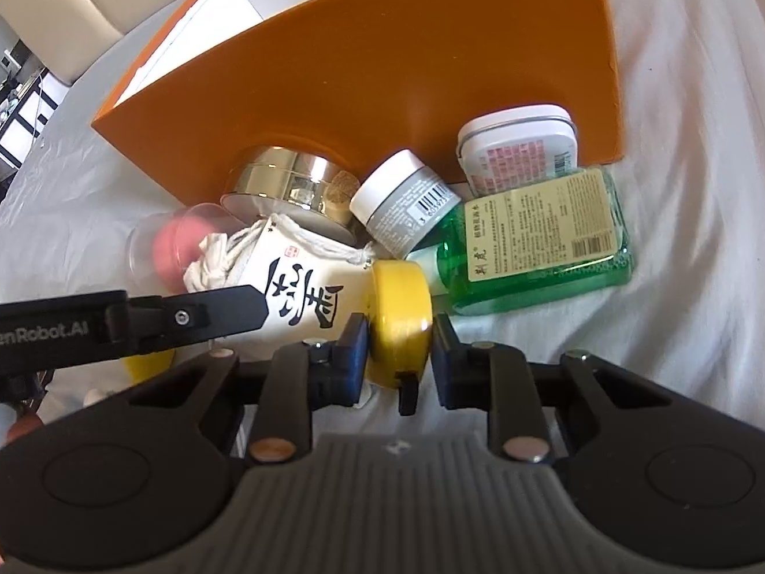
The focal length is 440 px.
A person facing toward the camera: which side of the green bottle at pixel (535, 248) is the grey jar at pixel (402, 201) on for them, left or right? right
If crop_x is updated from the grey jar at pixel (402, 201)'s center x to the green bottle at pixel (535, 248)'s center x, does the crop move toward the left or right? right
